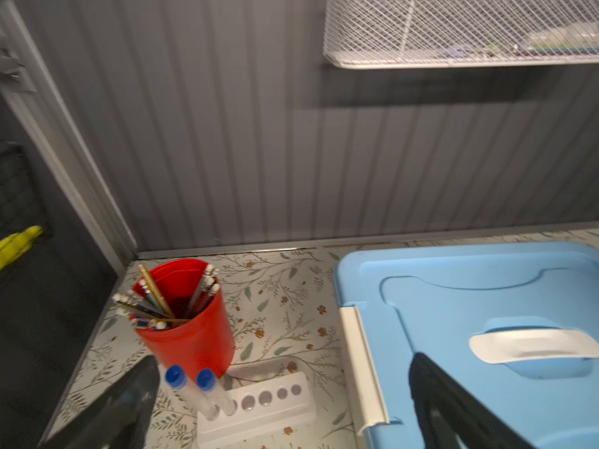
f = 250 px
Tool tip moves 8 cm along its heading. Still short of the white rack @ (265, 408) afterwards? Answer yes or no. Yes
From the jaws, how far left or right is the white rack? Left 2.0 cm
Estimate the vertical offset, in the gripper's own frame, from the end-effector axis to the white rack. Down 23.8 cm
